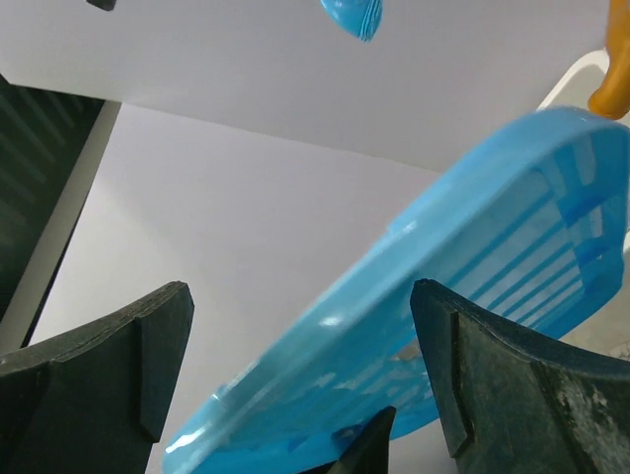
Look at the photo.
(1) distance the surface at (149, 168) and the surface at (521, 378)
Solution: 39.5 inches
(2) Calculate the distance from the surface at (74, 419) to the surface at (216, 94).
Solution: 36.5 inches
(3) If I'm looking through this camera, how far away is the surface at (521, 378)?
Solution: 2.8 inches
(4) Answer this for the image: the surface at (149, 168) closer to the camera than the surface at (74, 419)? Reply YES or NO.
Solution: NO
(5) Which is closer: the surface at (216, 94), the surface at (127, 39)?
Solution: the surface at (127, 39)
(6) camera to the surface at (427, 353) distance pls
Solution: 5.3 inches
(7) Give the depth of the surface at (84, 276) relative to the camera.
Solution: 33.5 inches
